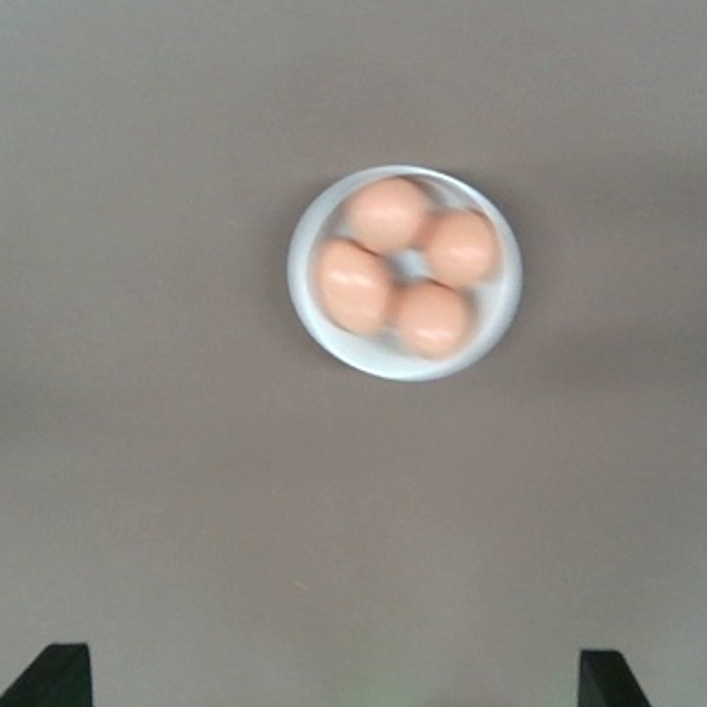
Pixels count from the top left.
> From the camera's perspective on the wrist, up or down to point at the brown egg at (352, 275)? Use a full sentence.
For pointing at the brown egg at (352, 275), the required shift in the wrist image is up.
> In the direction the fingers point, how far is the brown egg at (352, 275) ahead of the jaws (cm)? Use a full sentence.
Looking down the gripper's axis, the fingertips are behind the brown egg at (352, 275) by 30.4 cm.
